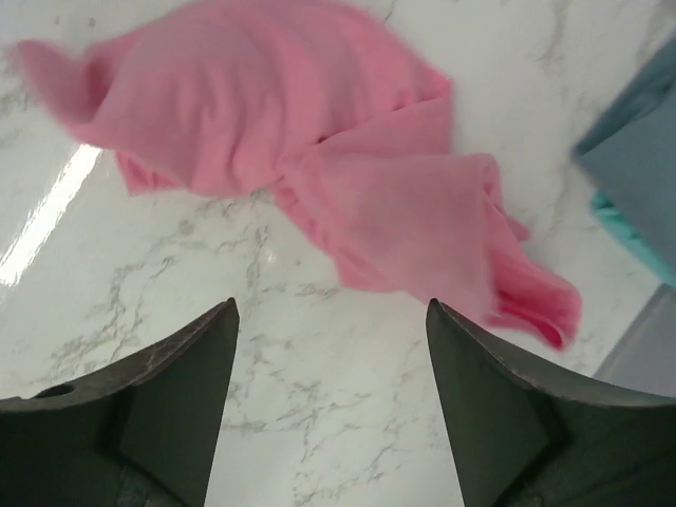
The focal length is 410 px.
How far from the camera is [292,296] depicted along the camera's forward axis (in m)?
0.36

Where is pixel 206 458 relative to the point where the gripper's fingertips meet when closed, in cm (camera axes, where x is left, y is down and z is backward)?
(3.4, 3.7, 3.4)

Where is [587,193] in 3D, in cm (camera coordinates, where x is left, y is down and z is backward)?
(-24.8, -6.0, -40.4)

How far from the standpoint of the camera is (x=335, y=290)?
371 mm

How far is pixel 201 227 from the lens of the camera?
1.108 ft

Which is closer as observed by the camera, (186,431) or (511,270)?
(186,431)

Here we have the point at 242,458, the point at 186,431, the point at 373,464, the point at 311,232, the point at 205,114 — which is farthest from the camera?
the point at 373,464

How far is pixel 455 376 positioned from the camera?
4.54 inches

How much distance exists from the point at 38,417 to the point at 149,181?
0.970 feet

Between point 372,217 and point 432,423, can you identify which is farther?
point 432,423

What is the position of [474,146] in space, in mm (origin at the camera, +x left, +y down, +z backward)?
(-125, -98, -372)

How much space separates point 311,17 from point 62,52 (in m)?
0.18

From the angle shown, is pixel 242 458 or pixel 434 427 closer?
pixel 242 458

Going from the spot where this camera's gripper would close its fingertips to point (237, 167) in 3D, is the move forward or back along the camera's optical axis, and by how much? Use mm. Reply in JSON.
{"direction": "forward", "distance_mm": 158}

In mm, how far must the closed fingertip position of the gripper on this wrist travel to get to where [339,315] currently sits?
229

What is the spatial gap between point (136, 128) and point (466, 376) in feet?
0.83

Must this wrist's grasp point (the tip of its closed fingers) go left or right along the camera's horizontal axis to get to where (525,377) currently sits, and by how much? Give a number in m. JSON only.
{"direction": "right", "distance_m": 0.039}

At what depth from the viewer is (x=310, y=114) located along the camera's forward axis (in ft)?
1.02

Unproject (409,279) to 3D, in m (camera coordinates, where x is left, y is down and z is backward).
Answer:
(-0.058, 0.020, -0.327)

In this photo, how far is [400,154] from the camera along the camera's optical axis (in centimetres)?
33.3

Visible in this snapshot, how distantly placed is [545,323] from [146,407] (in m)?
0.36

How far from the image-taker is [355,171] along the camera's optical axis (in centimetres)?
30.7

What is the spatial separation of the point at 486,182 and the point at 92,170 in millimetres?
313

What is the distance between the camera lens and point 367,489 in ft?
1.37

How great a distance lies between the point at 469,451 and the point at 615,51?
431 mm

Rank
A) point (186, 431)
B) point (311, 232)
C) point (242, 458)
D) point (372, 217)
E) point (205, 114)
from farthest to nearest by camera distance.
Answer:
1. point (242, 458)
2. point (311, 232)
3. point (372, 217)
4. point (205, 114)
5. point (186, 431)

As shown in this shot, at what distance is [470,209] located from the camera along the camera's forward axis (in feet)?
1.07
